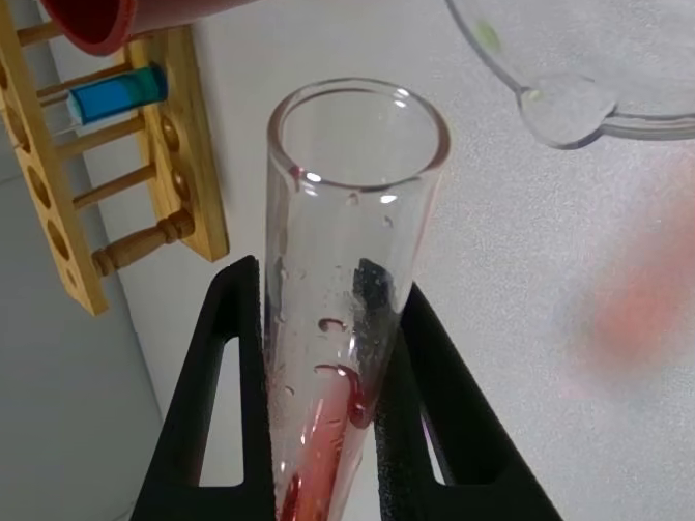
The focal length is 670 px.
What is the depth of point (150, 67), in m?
0.327
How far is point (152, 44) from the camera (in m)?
0.319
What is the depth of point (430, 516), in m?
0.077
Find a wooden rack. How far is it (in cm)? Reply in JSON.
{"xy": [168, 124], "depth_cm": 35.2}
